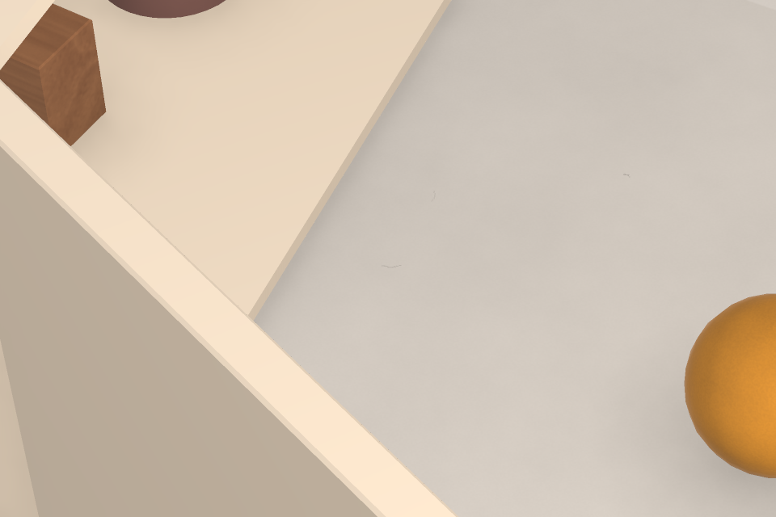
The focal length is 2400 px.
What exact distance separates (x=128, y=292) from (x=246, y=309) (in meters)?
0.297

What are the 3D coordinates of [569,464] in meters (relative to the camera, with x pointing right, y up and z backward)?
(0.064, -0.073, -0.852)

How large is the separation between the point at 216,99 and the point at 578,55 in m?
0.152

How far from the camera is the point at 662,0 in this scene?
3.350ft

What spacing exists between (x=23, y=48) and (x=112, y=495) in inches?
10.97

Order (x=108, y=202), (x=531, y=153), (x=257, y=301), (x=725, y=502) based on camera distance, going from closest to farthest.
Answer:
(x=108, y=202) < (x=725, y=502) < (x=257, y=301) < (x=531, y=153)

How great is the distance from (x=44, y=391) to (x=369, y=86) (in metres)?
0.312

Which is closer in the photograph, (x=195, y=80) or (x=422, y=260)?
(x=422, y=260)

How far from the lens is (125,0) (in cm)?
101.0

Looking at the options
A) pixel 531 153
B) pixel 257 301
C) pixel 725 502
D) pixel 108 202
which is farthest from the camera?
pixel 531 153

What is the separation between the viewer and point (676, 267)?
0.915m

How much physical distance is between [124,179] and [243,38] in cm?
9.3

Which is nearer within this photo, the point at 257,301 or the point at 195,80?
the point at 257,301

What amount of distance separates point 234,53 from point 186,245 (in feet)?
0.360

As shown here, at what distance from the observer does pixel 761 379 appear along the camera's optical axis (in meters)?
0.806

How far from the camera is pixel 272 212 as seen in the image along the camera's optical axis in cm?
93.1

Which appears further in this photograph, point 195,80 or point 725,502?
point 195,80

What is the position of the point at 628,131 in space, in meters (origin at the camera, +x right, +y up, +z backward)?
(0.097, 0.051, -0.967)

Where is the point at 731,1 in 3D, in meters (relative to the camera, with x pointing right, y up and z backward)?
(0.146, 0.109, -1.020)

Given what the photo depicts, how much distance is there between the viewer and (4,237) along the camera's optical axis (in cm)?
66.0

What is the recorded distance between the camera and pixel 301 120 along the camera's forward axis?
0.966m

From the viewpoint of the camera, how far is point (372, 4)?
39.90 inches

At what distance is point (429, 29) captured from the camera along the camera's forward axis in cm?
100.7
